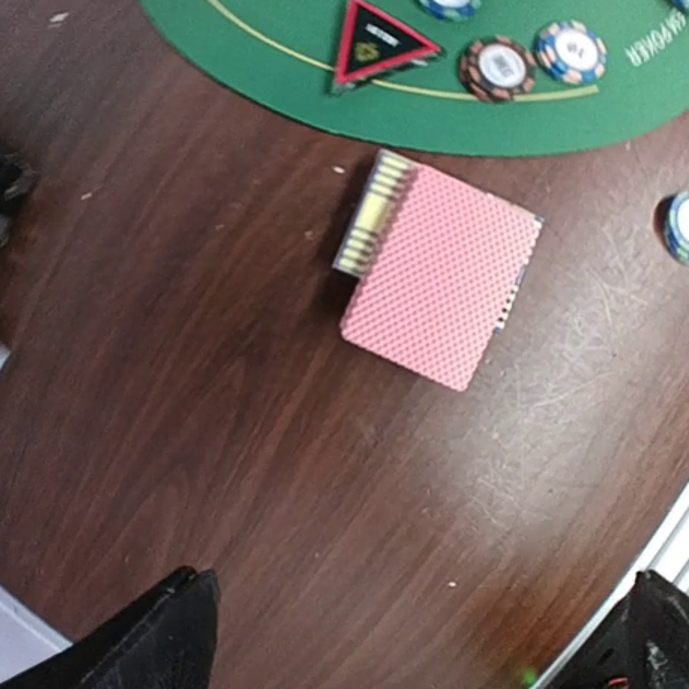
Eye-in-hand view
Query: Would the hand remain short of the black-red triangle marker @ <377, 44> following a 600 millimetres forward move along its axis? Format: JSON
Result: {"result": false}
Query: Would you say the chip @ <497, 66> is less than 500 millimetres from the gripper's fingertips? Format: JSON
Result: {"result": true}
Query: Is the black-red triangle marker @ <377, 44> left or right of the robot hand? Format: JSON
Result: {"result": "left"}
